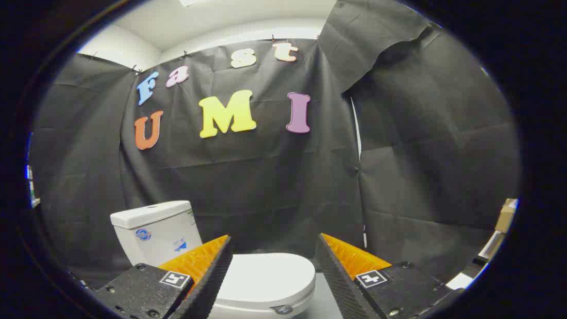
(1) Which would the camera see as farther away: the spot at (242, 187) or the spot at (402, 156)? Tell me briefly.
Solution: The spot at (242, 187) is the more distant one.
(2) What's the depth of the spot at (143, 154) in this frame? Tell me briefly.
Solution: 37.4 inches, roughly.
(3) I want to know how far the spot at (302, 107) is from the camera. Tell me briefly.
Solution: It's 41.2 inches away.
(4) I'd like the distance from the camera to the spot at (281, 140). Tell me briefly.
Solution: Approximately 41.9 inches.
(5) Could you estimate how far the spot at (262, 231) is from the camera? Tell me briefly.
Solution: Maybe 43.2 inches.
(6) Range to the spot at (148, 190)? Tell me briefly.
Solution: It's roughly 36.6 inches from the lens.
